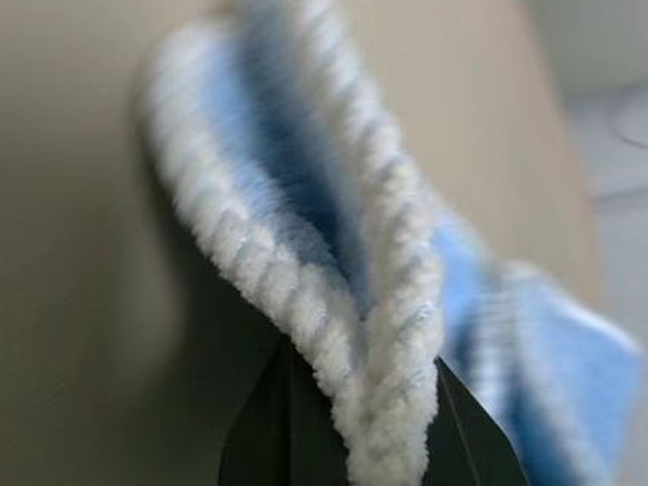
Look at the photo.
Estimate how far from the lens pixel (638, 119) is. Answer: 90.6 centimeters
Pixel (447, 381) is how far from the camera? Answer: 6.9 centimeters
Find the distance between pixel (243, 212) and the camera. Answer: 8.3 centimeters
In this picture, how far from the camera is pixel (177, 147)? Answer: 8.6 centimeters
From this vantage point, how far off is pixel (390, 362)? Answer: 6.7 centimeters
